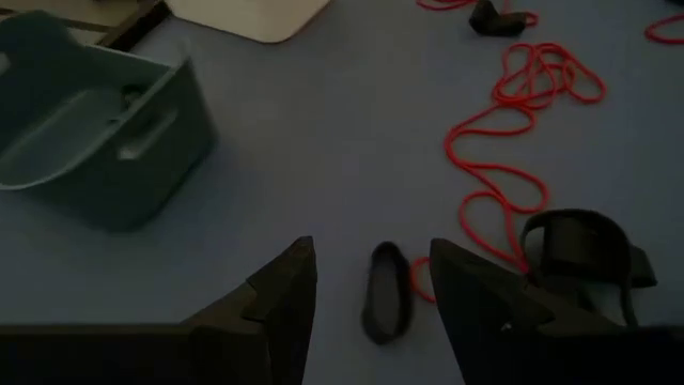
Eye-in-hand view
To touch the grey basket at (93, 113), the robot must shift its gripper 250 mm left, 17 mm up and 236 mm forward.
